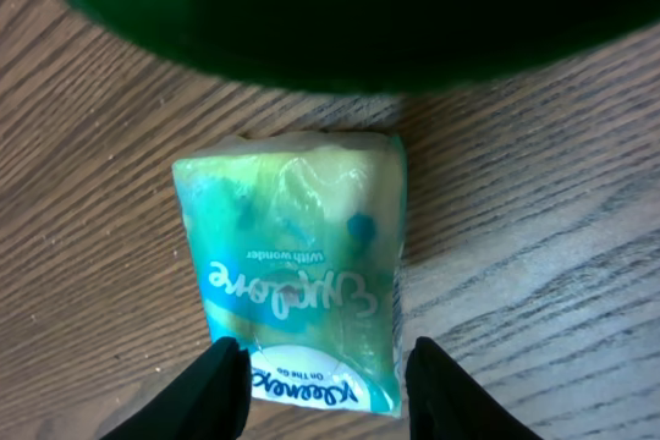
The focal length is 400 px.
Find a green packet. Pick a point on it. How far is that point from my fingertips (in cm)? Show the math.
Where the fingertips would meet: pixel (311, 361), depth: about 9.5 cm
Green packet: pixel (293, 197), depth: about 8.8 cm
Ahead = object depth - fingertip depth = 8.8 - 9.5 = -0.7 cm
Right of the fingertips: about -0.4 cm
Down from the fingertips: about -3.9 cm
Straight-line distance = sqrt(ahead^2 + right^2 + down^2) = sqrt((-0.7)^2 + (-0.4)^2 + (-3.9)^2) = 4.0 cm
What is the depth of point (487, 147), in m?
0.100
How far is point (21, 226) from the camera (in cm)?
15.0
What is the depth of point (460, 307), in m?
0.117
